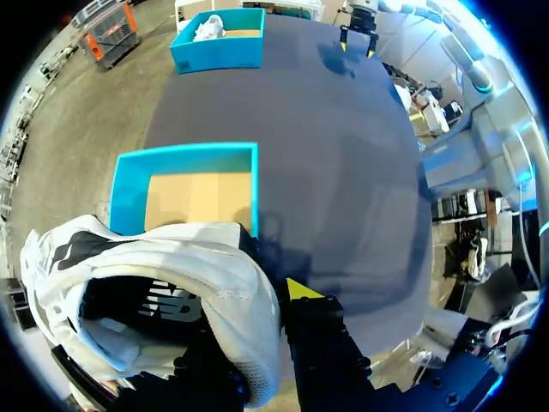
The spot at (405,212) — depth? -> about 475 millimeters
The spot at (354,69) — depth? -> about 551 millimeters
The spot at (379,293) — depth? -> about 431 millimeters
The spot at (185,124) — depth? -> about 433 millimeters
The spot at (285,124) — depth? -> about 465 millimeters
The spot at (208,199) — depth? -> about 408 millimeters
